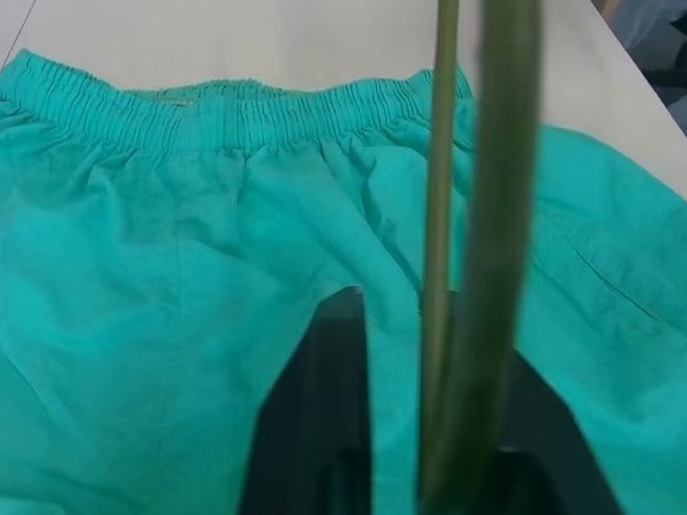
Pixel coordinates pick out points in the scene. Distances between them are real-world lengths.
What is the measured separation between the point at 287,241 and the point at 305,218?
1.3 centimetres

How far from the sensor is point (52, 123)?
237mm

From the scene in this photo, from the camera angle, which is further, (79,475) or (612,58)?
(612,58)

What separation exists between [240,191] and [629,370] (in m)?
0.17

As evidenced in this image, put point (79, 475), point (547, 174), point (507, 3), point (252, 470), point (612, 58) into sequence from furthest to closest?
point (612, 58)
point (547, 174)
point (79, 475)
point (507, 3)
point (252, 470)

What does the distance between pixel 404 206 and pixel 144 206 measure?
0.371 feet

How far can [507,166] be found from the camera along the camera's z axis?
0.09 m

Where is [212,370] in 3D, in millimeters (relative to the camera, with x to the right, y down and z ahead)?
(-48, 41, 182)

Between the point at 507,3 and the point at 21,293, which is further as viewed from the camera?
the point at 21,293

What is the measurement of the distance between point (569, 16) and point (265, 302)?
286 millimetres

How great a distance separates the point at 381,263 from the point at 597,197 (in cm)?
11.0

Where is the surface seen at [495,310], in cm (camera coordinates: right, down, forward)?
(2.4, 0.9, 7.9)

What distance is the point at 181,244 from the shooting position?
0.20 meters

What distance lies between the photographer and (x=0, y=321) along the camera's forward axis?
0.18 m

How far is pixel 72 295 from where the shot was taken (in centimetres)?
19.0

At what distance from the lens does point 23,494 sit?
0.515 ft

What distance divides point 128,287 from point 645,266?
0.21m

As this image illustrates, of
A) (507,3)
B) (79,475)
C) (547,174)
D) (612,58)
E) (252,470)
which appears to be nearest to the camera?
(252,470)

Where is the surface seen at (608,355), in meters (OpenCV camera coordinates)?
(0.100, 0.037, 0.185)

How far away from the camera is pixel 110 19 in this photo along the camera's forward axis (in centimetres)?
31.5

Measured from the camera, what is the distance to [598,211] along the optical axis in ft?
0.73

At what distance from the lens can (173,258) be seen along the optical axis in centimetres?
20.0

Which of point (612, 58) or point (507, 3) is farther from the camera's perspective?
point (612, 58)
